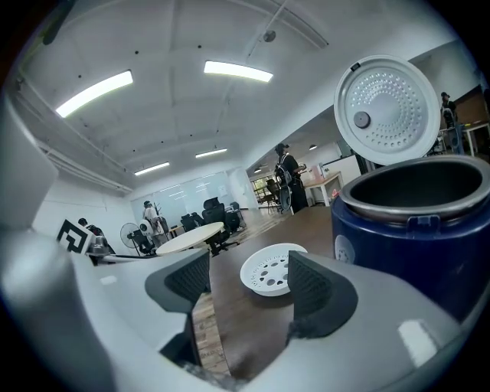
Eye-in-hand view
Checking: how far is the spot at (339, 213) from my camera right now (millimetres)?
129 mm
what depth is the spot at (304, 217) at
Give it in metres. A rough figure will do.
0.64 m
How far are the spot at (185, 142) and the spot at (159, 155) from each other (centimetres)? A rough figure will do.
123 cm
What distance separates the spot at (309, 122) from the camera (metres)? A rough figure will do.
2.37 m
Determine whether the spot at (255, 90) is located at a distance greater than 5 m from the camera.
No
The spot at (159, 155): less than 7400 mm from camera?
Yes
